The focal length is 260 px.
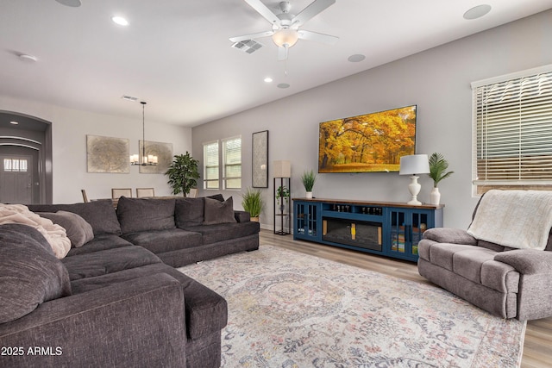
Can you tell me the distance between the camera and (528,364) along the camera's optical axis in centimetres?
150

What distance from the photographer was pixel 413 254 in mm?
3365

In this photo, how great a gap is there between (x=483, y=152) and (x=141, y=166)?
7.63 meters

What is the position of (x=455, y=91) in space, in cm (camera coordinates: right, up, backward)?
(234, 120, -339)

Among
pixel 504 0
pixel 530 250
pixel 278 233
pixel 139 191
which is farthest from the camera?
pixel 139 191

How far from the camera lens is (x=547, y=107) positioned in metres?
2.78

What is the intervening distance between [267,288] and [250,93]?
400cm

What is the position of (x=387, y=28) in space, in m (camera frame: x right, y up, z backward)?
(1.31, 1.84, -3.06)

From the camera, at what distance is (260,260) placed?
348 centimetres

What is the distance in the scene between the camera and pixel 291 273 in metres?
2.96

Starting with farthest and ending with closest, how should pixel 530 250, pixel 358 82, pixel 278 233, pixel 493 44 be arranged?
pixel 278 233 > pixel 358 82 > pixel 493 44 > pixel 530 250

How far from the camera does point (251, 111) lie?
6406 mm

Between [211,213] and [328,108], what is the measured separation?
2.82 metres

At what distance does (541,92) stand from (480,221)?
159 cm

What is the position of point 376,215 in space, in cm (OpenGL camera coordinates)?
(144, -46, -372)

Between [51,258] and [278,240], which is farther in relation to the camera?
[278,240]

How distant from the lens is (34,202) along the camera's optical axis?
9.25m

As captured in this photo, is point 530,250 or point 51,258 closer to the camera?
point 51,258

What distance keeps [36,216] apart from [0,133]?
8.60 metres

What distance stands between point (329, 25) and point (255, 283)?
2.99m

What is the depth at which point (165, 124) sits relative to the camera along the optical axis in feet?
25.7

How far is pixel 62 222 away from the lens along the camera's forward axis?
2.44 meters

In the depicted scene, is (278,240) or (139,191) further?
(139,191)
